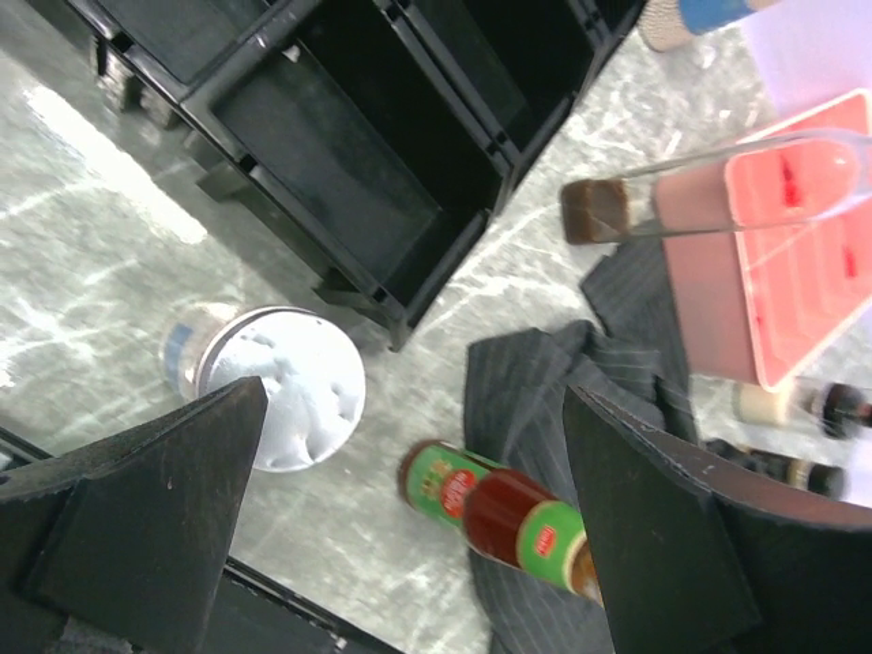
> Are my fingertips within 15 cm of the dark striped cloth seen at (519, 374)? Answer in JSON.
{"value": false}
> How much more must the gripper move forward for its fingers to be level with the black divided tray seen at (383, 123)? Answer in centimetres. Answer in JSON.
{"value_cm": 24.4}
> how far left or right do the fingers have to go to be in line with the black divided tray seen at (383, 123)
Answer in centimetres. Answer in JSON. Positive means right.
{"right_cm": -3.0}
